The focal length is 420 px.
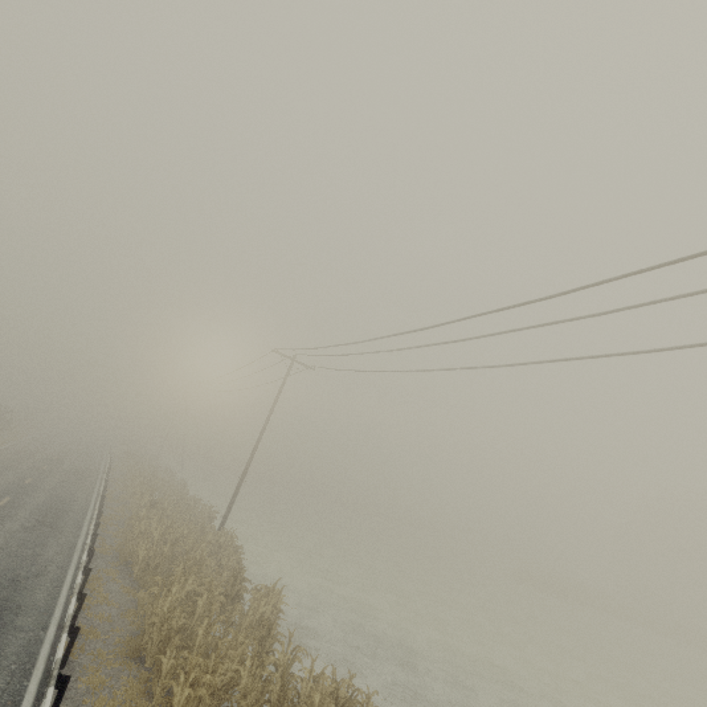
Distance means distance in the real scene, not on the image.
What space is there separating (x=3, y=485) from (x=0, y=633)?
15.7 metres

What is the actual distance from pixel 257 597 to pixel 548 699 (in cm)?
1432

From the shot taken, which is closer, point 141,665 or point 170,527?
point 141,665

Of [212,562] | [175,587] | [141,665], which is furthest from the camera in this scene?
[212,562]

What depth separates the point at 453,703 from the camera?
48.6 feet

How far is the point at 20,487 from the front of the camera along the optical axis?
2209cm

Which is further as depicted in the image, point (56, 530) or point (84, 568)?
point (56, 530)

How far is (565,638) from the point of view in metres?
32.5

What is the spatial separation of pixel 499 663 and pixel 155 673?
1833 centimetres

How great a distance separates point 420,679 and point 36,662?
13.1m

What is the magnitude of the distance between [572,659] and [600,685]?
12.4ft

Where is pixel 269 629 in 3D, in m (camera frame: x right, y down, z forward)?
(-2.50, 8.17, 12.11)

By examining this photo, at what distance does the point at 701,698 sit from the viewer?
2806 centimetres

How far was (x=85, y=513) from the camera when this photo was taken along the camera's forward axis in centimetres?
2174

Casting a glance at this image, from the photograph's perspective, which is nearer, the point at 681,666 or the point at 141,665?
the point at 141,665

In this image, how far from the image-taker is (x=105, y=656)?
10.3 meters

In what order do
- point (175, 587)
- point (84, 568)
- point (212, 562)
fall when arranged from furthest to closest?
point (212, 562), point (84, 568), point (175, 587)

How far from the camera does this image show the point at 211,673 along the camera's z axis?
8.94 metres
